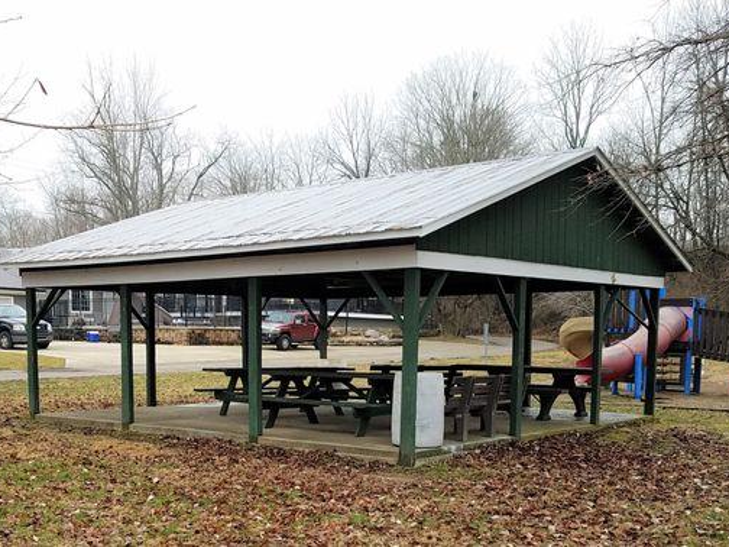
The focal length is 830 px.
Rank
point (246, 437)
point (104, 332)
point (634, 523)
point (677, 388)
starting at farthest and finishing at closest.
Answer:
1. point (104, 332)
2. point (677, 388)
3. point (246, 437)
4. point (634, 523)

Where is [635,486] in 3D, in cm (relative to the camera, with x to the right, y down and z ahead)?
(269, 212, 832)

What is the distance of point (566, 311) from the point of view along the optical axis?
1645 inches

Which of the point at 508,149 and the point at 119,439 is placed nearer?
the point at 119,439

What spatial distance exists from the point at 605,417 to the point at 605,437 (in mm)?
1897

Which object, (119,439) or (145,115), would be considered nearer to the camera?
(119,439)

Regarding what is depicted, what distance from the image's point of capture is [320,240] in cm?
906

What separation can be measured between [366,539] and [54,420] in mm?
8472

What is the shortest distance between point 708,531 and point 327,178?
48723 mm

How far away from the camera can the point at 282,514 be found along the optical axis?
22.6 feet

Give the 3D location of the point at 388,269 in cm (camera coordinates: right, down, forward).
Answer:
(26, -4, 919)

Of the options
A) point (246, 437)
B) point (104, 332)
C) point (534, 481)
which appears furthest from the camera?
point (104, 332)

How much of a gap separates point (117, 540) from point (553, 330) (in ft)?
132

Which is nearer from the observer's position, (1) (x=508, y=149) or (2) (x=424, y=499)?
(2) (x=424, y=499)

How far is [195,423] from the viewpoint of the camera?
12.1 metres

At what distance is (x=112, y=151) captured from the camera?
48.1 metres

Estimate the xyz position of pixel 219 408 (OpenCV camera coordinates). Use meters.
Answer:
(-2.50, 2.33, 14.30)

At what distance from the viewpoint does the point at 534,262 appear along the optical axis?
10794 mm

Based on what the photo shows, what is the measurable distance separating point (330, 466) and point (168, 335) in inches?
1180

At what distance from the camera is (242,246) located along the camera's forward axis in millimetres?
9849

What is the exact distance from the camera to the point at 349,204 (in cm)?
1099

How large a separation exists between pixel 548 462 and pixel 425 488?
2.18 metres

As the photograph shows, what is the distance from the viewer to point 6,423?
12.8 m
